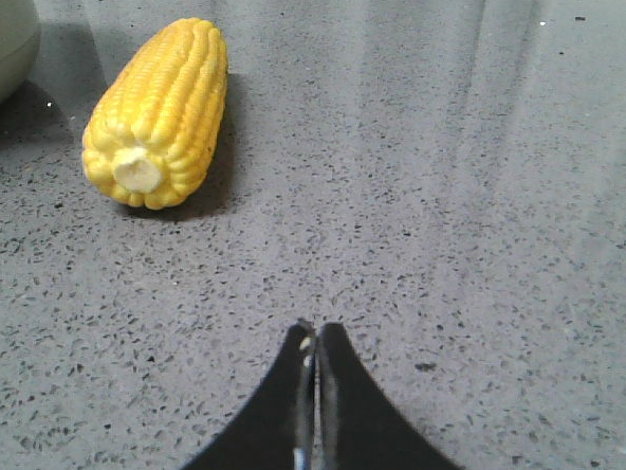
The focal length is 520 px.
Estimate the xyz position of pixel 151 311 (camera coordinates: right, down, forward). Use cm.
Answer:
(-5.6, 2.6, 18.0)

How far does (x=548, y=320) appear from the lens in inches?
7.13

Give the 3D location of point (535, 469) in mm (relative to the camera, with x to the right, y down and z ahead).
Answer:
(59, 62, 140)

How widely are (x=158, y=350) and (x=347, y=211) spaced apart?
0.100 metres

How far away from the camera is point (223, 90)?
0.267 metres

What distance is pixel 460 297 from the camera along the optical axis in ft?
0.618

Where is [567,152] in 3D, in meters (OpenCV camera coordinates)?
(0.134, -0.043, 0.272)

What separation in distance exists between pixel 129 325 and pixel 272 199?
0.085 metres

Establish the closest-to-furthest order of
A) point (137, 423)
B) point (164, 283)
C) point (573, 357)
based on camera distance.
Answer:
1. point (137, 423)
2. point (573, 357)
3. point (164, 283)

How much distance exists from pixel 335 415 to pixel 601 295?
15.2 centimetres

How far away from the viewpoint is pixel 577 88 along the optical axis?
0.339 m

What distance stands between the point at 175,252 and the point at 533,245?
0.145m

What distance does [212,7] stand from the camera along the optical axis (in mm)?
464

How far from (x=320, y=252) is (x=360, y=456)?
14.0 cm

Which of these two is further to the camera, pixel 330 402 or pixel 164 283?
pixel 164 283

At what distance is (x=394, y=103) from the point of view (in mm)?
317

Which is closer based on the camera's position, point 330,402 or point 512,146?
point 330,402

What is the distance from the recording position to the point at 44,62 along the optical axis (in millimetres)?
353

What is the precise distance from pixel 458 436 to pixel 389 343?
0.036 m

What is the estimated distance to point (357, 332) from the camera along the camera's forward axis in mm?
175

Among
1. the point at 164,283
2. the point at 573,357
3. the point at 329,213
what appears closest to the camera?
the point at 573,357

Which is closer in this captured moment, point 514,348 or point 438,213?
point 514,348

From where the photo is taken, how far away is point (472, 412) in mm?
153
